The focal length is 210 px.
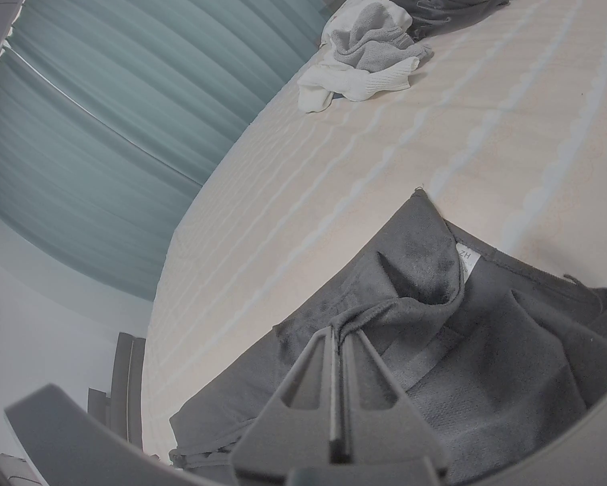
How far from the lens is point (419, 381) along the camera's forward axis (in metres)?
0.106

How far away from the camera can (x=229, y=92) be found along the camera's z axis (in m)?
1.201

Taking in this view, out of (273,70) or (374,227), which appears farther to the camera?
(273,70)

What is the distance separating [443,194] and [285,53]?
160.9cm

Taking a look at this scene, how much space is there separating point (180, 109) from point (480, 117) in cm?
167.6

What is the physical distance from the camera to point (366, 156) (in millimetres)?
240

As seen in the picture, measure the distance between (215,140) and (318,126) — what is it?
4.372 ft

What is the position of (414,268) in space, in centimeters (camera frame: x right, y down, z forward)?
(7.9, 2.0, 13.5)

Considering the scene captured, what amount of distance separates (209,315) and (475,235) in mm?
444

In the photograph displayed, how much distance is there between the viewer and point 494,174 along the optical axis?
119mm

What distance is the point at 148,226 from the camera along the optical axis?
1.688 metres

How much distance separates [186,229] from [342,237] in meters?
1.047

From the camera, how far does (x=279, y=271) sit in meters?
0.278

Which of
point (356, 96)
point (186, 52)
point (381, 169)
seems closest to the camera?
point (381, 169)

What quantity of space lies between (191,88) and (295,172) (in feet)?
4.579

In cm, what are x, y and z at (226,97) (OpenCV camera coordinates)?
(-57.1, -98.6, 121.9)

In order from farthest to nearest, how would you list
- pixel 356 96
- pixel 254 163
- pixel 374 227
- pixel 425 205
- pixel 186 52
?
pixel 186 52 → pixel 254 163 → pixel 356 96 → pixel 374 227 → pixel 425 205

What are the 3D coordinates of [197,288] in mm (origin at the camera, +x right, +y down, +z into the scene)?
(-273, 120, 511)

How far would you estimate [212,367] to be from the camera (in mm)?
317

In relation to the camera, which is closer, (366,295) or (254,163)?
(366,295)

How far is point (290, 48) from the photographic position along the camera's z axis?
109.2 centimetres

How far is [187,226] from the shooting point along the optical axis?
1.064 metres
